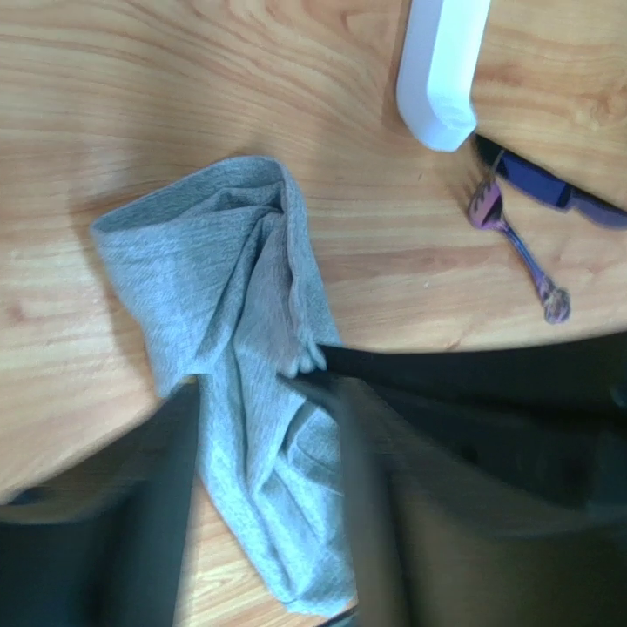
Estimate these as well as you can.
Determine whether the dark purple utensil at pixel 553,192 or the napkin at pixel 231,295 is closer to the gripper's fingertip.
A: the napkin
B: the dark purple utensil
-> A
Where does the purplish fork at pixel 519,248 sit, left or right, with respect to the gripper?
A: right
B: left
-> A
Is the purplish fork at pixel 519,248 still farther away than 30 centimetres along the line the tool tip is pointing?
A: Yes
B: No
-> B
